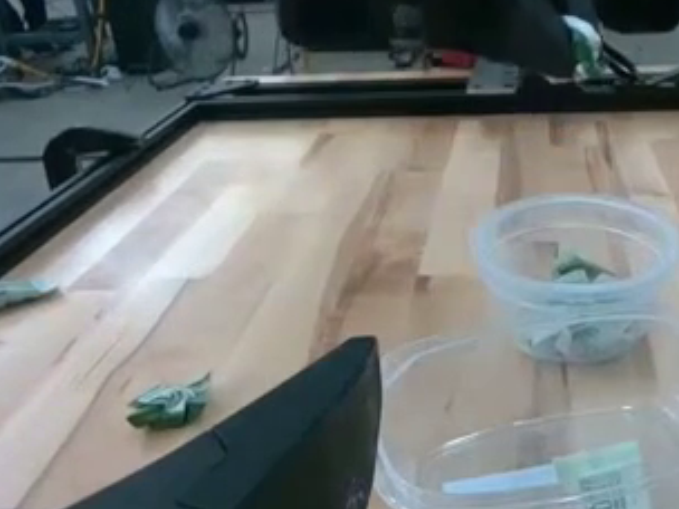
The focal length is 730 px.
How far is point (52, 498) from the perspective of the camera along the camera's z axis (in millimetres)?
323

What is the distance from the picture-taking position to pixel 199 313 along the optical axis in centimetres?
43.1

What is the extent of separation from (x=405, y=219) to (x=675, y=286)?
18.9cm

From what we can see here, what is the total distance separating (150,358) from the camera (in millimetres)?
397

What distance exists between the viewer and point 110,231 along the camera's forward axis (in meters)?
0.545

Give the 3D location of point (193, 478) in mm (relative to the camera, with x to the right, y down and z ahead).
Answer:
(-13, 20, 68)

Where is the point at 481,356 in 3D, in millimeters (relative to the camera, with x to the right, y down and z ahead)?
(72, 51, 359)

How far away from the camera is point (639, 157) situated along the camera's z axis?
554mm

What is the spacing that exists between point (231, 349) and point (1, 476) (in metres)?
0.112

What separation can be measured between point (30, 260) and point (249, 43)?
3.183 metres

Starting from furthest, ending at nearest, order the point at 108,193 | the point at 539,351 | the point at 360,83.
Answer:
the point at 360,83
the point at 108,193
the point at 539,351

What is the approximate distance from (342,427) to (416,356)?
284mm

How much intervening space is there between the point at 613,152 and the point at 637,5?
0.278 metres

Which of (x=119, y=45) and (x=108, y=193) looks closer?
(x=108, y=193)

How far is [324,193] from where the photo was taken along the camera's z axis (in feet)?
1.833

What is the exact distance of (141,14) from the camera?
346.0cm

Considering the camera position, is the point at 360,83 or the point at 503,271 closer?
the point at 503,271

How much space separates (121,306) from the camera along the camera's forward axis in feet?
1.466

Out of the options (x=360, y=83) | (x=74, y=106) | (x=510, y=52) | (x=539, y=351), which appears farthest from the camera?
(x=74, y=106)

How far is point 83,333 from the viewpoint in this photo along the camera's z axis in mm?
426

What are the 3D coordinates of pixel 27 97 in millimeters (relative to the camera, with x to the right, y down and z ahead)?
(-1354, -704, 3525)

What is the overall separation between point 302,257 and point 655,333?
0.733ft

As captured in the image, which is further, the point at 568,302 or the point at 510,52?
the point at 568,302
